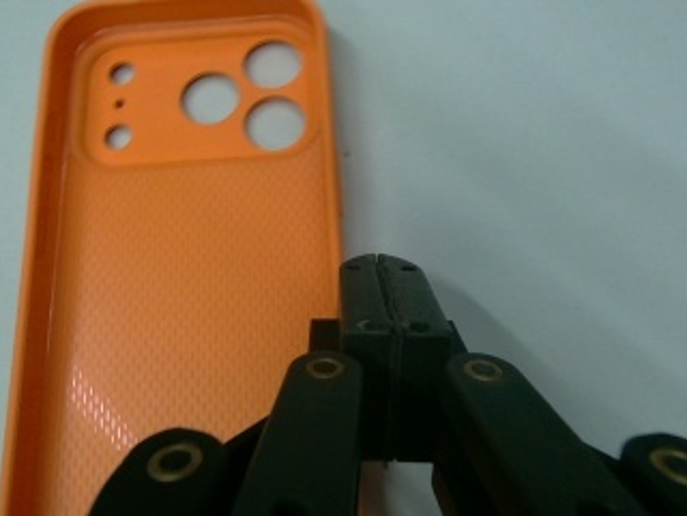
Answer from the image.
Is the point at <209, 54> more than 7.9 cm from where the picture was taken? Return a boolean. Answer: True
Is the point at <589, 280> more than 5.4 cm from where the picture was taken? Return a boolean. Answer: True
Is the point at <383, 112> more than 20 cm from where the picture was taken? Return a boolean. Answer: False
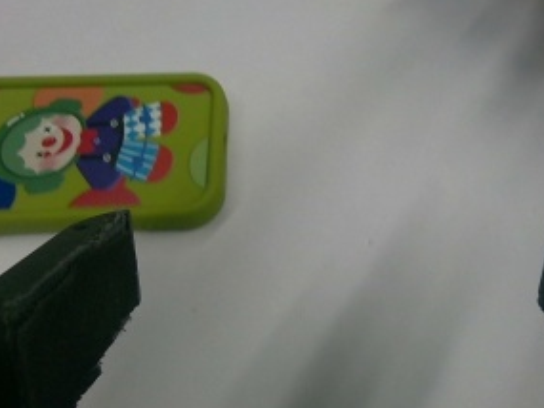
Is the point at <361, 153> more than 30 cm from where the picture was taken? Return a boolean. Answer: False
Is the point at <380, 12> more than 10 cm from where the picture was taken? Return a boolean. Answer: True
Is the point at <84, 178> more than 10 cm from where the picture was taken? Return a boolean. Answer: True
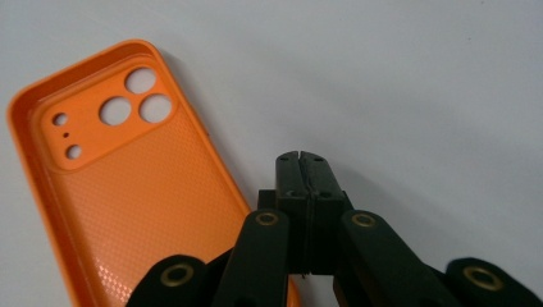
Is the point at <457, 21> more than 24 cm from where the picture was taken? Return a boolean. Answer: False
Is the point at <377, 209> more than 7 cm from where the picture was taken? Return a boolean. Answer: True
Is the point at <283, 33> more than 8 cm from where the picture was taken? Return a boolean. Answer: True
